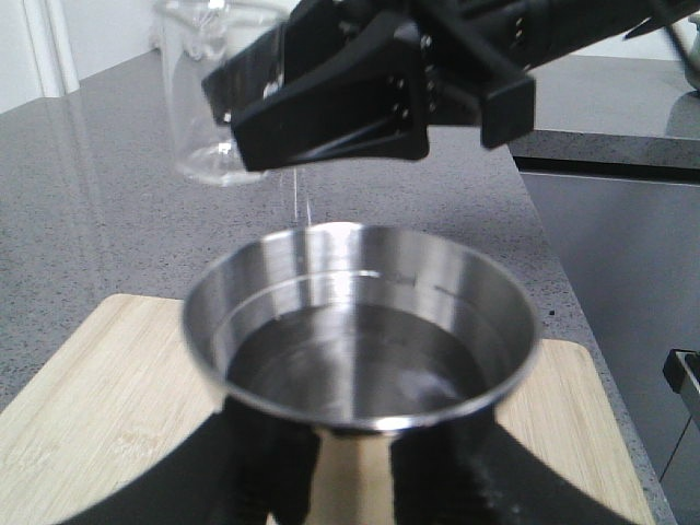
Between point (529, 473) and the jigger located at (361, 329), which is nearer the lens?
I'd say point (529, 473).
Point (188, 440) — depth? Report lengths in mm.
78 mm or so.
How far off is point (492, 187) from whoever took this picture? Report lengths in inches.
It's roughly 21.4 in from the lens.
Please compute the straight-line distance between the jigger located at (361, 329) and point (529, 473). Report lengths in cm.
Somewhere around 6.4 cm.
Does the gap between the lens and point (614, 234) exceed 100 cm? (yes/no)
No.
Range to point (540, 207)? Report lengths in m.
It's 0.788 m away.
